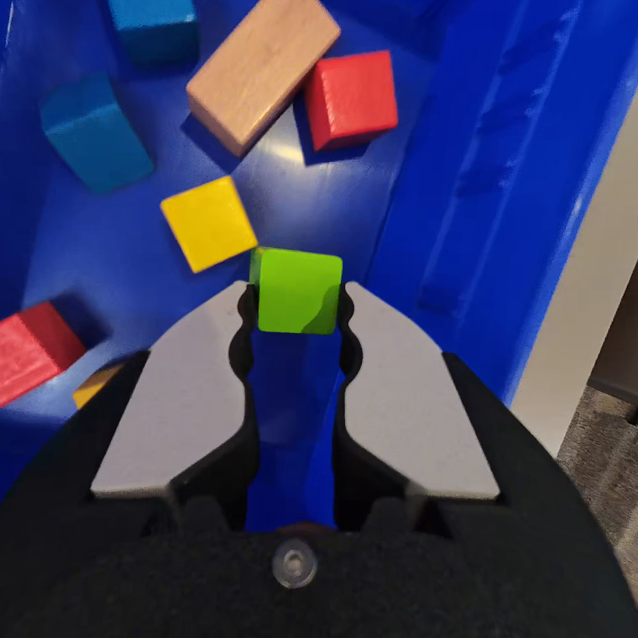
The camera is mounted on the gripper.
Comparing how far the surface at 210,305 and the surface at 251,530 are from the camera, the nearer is the surface at 210,305.
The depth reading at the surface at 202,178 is 0.17 m.
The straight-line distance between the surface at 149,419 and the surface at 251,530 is 0.14 m.
